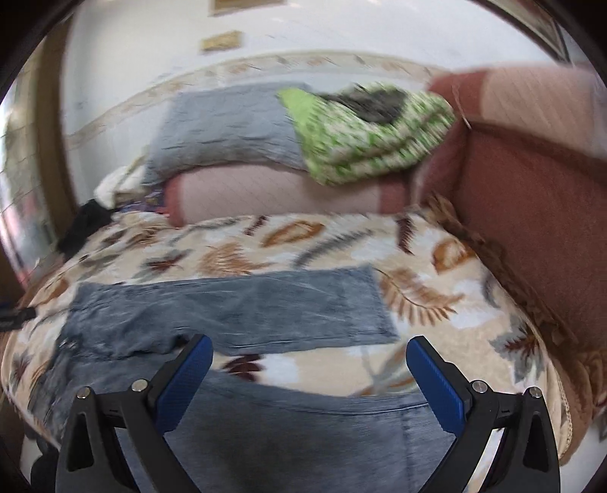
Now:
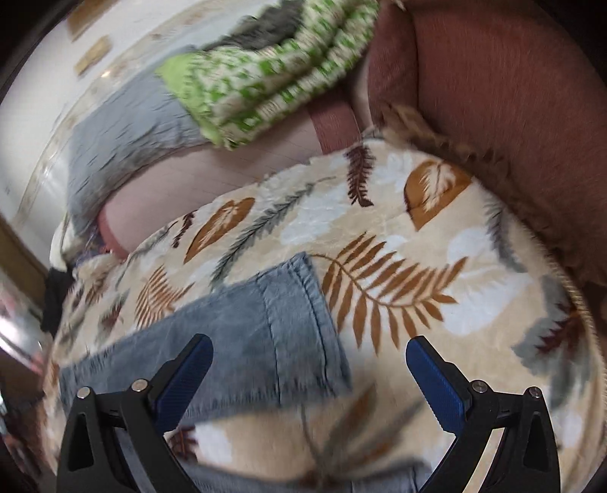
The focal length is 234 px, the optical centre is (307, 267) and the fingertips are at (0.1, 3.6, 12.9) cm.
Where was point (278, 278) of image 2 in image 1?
[351, 275]
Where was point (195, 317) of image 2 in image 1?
[282, 282]
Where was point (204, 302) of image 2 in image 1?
[290, 275]
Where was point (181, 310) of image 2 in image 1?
[263, 275]
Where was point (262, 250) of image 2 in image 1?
[337, 258]
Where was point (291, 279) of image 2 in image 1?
[361, 277]
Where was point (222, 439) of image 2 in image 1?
[291, 365]
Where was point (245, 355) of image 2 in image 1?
[322, 312]
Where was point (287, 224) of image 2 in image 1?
[355, 249]
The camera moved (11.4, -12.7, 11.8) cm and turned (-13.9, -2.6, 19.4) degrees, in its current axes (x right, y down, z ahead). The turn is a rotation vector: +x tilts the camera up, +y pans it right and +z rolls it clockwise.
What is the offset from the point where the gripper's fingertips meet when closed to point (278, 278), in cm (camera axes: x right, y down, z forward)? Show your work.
Same point in image 1: (351, 275)
Lens distortion: small
Corrected for the turn = (351, 275) rotated by (13.9, 2.6, -19.4) degrees = (354, 201)
Shift in y = 201 − 278 = -77 px
Pixels from centre = 201 − 267 = -66 px
Depth = (focal length × move down − pixels from centre × move ahead) ÷ shift = (234 × (-12.7) − (-66) × 11.8) ÷ (-77) = (-2971.8 − (-778.8)) ÷ (-77) = -2193 ÷ (-77) = 28.5 cm
Right of the camera = (x − centre x) × depth ÷ focal length = (278 − 307) × 28.5 ÷ 234 = -3.5 cm
Down from the camera = (y − centre y) × depth ÷ focal length = (278 − 267) × 28.5 ÷ 234 = 1.3 cm
Offset = (right, down, depth) − fingertips = (-3.5, 1.3, 28.5) − (0.1, 3.6, 12.9) = (-3.6, -2.3, 15.6) cm
Between the fingers? no
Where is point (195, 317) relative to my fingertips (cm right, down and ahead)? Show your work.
Same point in image 1: (282, 282)
Lens distortion: too large to triangulate
Depth by eye ≈ 27.7 cm
Right of the camera ≈ -14.8 cm
Down from the camera ≈ 6.6 cm
Offset = (right, down, depth) − fingertips = (-14.8, 6.6, 27.7) − (0.1, 3.6, 12.9) = (-14.9, 3.0, 14.8) cm
Between the fingers? no
